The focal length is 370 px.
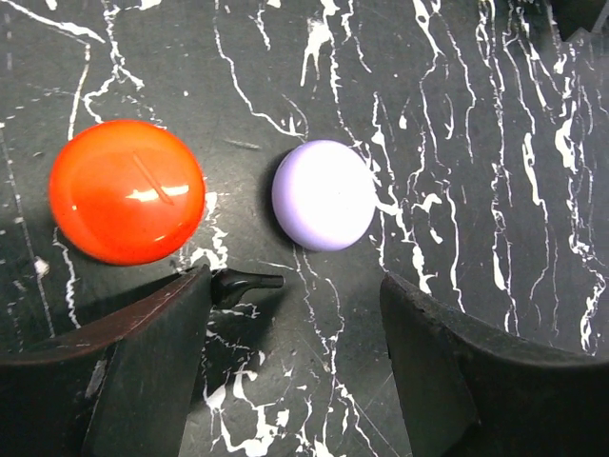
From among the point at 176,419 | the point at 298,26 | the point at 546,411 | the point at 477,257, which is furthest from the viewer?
the point at 477,257

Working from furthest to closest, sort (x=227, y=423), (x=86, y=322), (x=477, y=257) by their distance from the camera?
(x=477, y=257)
(x=227, y=423)
(x=86, y=322)

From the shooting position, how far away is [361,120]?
19.2 centimetres

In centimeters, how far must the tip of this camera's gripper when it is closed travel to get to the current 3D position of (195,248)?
4.1

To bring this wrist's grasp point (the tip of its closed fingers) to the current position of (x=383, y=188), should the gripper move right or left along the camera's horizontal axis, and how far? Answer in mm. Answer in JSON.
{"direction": "right", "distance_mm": 48}

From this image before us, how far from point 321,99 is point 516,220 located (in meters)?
0.17

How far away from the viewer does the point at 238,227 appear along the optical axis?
0.522 feet

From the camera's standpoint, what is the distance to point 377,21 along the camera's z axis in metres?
0.20

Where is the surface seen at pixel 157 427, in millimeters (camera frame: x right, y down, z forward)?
(-36, 51, 95)

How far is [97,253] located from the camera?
120 mm

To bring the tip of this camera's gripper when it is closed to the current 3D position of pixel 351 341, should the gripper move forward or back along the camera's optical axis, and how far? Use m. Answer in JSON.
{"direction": "forward", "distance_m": 0.037}

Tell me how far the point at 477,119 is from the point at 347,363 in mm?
173

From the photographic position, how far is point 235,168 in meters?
0.16

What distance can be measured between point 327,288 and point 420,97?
123mm

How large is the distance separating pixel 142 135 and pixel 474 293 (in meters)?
0.21

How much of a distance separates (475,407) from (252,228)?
11.3cm

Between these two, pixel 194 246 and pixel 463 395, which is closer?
pixel 463 395

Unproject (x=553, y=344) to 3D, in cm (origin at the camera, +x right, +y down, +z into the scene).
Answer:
(19.1, 8.5, 27.5)

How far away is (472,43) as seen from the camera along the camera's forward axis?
0.24 m

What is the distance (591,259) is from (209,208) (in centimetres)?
32.1

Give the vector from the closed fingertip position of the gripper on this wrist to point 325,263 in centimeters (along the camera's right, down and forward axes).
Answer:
(1.5, -0.3, 3.1)

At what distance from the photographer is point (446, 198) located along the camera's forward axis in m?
0.22

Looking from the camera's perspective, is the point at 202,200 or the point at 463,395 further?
the point at 202,200

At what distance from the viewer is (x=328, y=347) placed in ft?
0.59

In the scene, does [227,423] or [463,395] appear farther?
[227,423]

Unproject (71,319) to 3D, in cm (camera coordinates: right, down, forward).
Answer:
(-7.9, 3.1, 12.9)

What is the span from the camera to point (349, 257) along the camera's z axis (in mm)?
187
